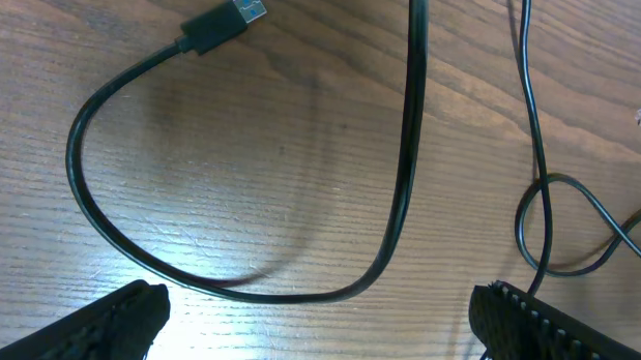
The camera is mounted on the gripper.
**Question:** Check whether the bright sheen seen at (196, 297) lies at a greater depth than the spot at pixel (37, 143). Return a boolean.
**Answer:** True

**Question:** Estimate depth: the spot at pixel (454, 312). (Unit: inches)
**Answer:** It's about 9.2 inches away.

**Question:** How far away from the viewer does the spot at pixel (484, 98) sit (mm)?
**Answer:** Somewhere near 223 millimetres.

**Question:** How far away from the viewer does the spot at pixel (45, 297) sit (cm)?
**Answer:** The depth is 15.1 centimetres.

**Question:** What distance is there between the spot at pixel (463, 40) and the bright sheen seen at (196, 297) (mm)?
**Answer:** Just about 219 millimetres.

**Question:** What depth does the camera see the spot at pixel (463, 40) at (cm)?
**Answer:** 21.2 centimetres or so.

